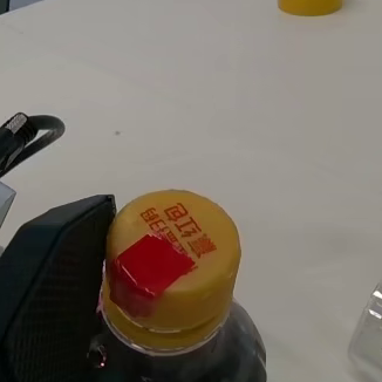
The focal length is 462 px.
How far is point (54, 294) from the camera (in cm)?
6.9
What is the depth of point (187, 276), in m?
0.090
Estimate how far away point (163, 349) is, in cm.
10.0
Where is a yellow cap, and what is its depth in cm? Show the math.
Position in the image: (173, 257)
Endpoints: (164, 348), (179, 191)
Size in the image = sqrt((179 - 164)^2 + (348 - 191)^2) = 158 px
Actual size ≈ 3.4 cm
Depth = focal length * actual size / size in the image = 462 * 3.4 / 158 = 9.9 cm
